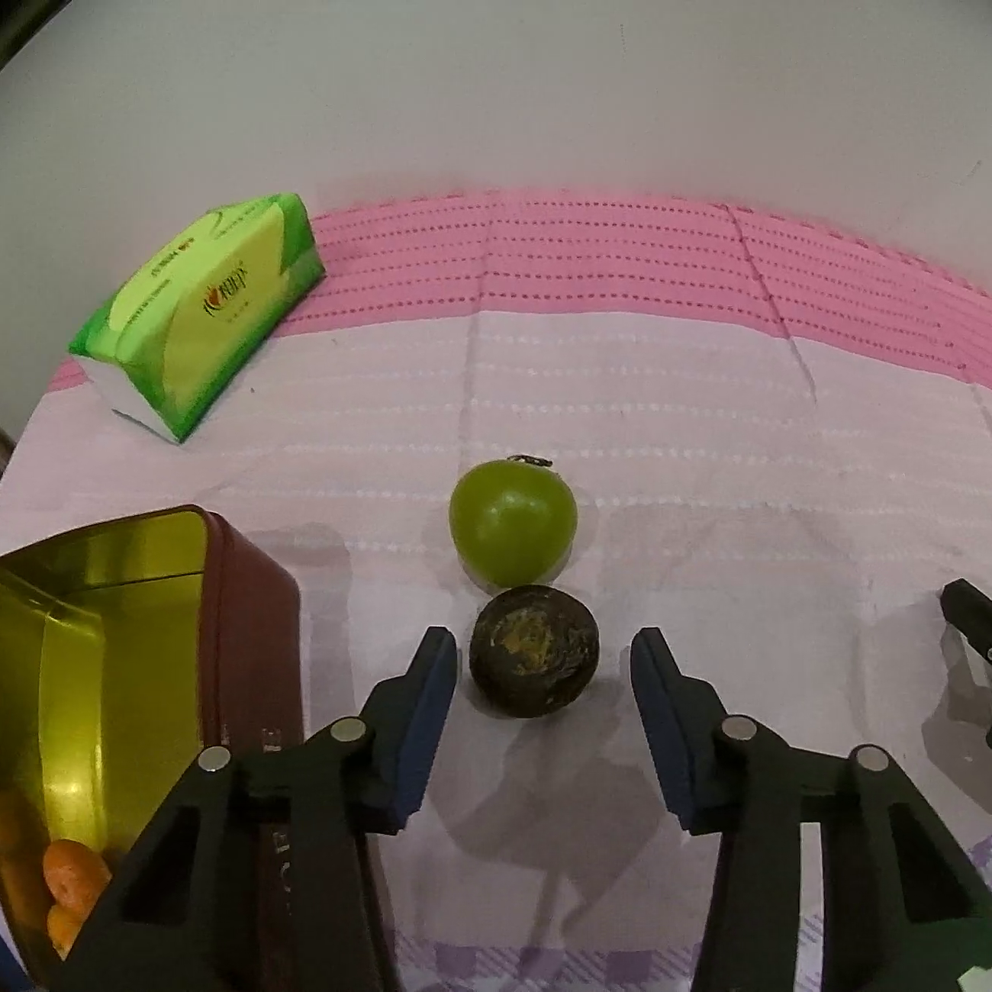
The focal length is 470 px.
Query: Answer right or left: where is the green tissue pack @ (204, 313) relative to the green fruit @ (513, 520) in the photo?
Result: Left
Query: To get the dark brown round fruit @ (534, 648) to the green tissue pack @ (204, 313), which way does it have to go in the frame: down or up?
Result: Up
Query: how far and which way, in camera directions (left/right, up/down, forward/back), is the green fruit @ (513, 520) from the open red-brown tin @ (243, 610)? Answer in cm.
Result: 7.5 centimetres to the right, 2.5 centimetres up, 1.7 centimetres forward
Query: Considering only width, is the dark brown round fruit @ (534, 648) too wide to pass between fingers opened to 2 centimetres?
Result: Yes
